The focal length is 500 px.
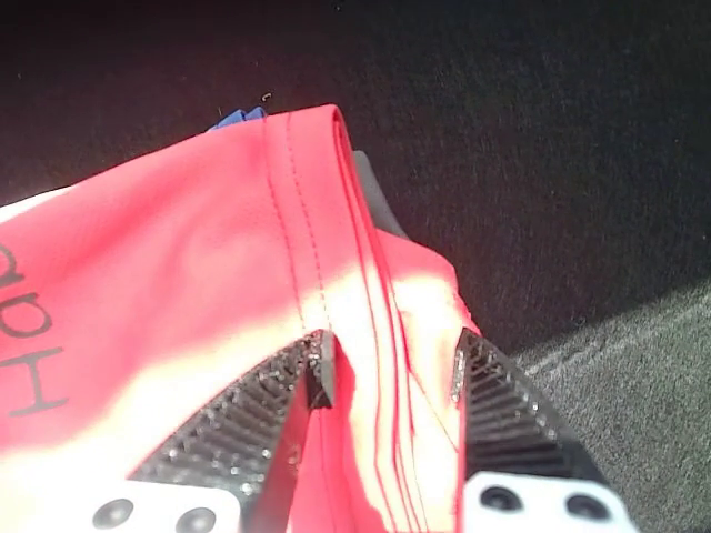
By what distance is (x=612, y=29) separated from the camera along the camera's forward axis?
0.23 m

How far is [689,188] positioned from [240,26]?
213 millimetres

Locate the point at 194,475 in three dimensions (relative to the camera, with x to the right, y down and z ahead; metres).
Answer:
(-0.026, 0.036, 0.084)

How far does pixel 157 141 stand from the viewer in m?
0.21

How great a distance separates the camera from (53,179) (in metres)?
0.20

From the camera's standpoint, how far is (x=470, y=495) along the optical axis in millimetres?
76

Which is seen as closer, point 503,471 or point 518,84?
point 503,471

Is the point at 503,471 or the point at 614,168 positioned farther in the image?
the point at 614,168

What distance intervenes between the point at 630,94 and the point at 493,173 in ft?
0.25

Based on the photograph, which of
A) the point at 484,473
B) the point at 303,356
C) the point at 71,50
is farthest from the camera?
the point at 71,50

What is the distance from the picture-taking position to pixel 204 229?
14.8 centimetres

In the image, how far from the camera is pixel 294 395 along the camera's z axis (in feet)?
0.35

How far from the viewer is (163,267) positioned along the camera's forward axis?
14.8 cm

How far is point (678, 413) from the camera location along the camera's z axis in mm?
226

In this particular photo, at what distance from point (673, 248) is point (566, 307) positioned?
0.06 m

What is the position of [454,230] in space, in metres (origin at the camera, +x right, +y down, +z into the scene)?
(0.045, -0.013, 0.219)

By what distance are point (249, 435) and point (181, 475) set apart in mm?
14
